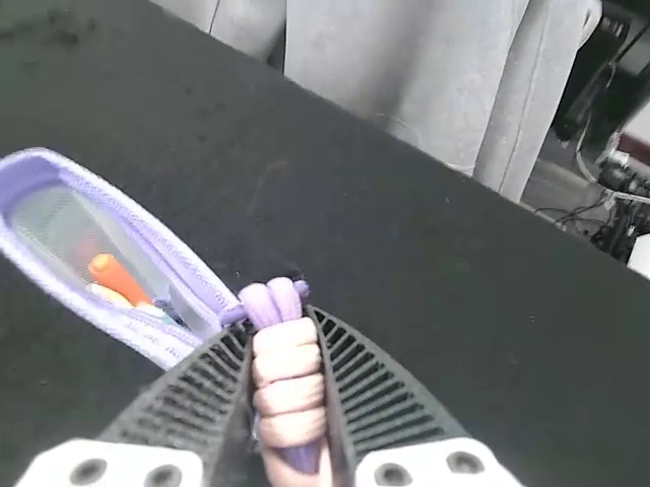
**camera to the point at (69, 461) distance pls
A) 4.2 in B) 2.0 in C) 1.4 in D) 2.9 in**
D) 2.9 in

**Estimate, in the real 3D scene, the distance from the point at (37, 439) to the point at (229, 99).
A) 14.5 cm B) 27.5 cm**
B) 27.5 cm

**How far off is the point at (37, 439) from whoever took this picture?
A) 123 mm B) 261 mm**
B) 261 mm

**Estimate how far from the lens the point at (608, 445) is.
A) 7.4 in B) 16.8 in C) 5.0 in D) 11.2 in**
D) 11.2 in

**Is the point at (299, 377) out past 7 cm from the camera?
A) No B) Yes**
B) Yes

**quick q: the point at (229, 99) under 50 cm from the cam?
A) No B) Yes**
B) Yes

